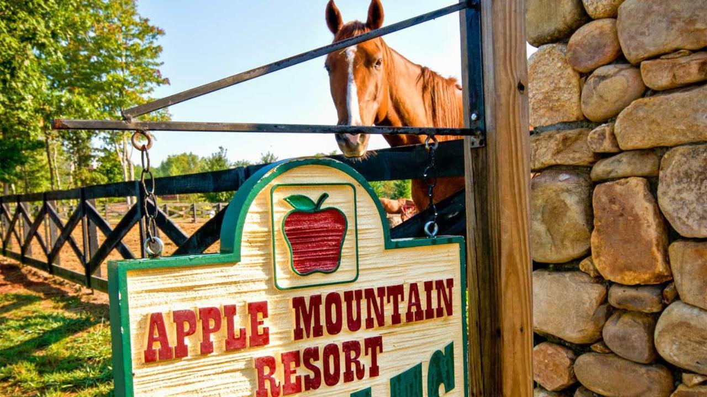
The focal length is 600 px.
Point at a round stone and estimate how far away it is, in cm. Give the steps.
Position in the image: (560, 215)
Edge pixels: (558, 263), (563, 171)
Apparent size = sqrt((563 - 558)**2 + (263 - 171)**2) = 92 px
Physical size ~ 32.2 cm
Depth = focal length * physical size / apparent size = 600 * 32.2 / 92 = 210.0 cm
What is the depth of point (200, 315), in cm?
142.1
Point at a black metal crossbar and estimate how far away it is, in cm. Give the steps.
Position in the image: (260, 129)
Edge pixels: (52, 125), (479, 133)
Apparent size = sqrt((479 - 52)**2 + (133 - 125)**2) = 427 px
Physical size ~ 112.6 cm
Depth = focal length * physical size / apparent size = 600 * 112.6 / 427 = 158.2 cm
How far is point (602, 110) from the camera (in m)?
2.005
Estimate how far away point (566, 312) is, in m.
2.087
